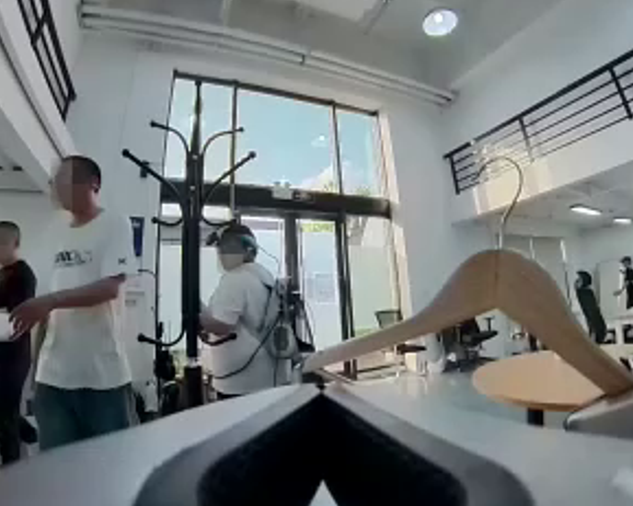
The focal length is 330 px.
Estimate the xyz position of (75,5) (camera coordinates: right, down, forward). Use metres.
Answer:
(-2.874, -2.858, 2.737)

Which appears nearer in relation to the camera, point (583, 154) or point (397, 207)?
point (583, 154)

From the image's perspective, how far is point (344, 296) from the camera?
15.044 ft

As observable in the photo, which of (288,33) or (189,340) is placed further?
(288,33)

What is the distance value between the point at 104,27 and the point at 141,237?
9.184ft

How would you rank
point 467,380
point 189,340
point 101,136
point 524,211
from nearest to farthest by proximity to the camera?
point 189,340 → point 101,136 → point 467,380 → point 524,211

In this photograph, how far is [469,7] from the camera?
13.906 ft

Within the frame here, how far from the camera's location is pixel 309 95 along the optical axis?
15.750 feet

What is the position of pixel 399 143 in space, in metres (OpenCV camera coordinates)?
(1.336, -1.737, 4.989)

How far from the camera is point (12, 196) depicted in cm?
271.6

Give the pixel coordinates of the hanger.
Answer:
(498, 296)

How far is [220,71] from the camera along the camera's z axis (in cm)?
409.2

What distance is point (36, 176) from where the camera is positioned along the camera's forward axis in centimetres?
243.6

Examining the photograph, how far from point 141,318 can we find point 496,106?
5556 millimetres

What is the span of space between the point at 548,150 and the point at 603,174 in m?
0.798

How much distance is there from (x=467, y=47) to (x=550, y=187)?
8.962 ft

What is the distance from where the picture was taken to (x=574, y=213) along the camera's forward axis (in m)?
4.777

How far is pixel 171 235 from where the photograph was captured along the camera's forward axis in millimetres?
3654
